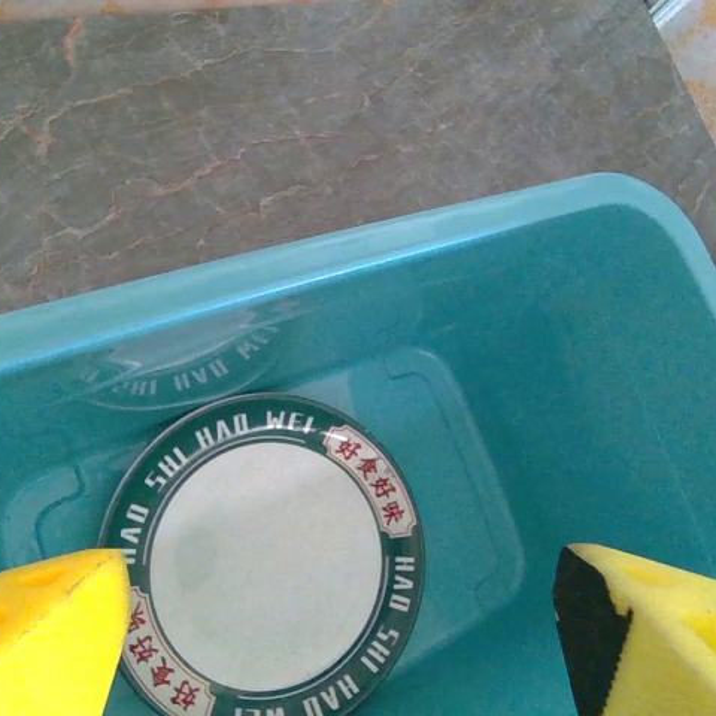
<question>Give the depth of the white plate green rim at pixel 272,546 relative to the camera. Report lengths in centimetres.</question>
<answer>approximately 32.5 cm</answer>
